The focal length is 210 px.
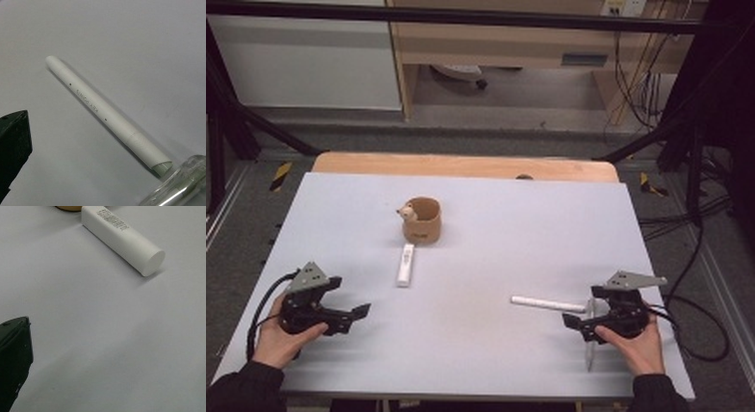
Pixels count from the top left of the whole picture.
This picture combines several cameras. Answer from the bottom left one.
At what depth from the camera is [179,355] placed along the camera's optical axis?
135 mm

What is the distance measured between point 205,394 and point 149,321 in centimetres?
5.6

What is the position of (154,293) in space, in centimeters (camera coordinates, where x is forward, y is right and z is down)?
(16.5, 4.0, -1.2)

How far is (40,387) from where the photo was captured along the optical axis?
0.114 m

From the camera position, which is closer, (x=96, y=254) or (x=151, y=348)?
(x=151, y=348)

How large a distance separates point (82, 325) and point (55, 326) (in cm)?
1.8

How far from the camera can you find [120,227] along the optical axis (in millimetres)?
174

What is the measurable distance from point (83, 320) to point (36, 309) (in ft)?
0.112

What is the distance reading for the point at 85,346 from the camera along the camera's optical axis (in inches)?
5.20

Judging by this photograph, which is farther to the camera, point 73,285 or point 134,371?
point 73,285

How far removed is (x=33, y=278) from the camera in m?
0.160

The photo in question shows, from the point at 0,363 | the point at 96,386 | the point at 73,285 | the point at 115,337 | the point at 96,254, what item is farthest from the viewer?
the point at 96,254

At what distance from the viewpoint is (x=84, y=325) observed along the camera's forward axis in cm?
14.1

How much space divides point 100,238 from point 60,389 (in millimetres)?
135

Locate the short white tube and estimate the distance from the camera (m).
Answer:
[122, 237], 0.170 m

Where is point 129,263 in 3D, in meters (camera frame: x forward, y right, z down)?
(0.182, 0.023, -0.040)

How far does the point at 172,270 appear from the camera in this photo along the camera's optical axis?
0.183 m

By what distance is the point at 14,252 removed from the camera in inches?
6.88
